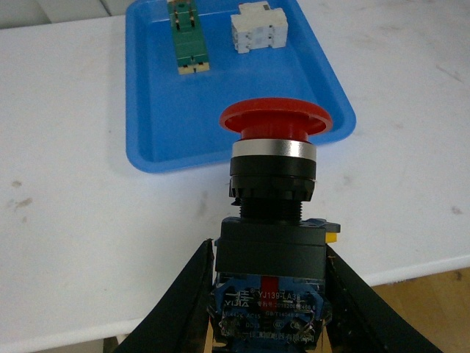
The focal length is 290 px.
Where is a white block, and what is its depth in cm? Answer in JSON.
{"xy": [258, 28], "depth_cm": 40.4}
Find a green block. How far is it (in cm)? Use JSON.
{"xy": [188, 37], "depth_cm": 40.5}
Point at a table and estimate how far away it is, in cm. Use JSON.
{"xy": [66, 221], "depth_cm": 31.3}
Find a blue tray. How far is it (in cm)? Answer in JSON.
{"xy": [147, 110], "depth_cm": 37.0}
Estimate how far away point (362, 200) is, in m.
0.32
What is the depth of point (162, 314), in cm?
6.7
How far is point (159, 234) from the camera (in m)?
0.30
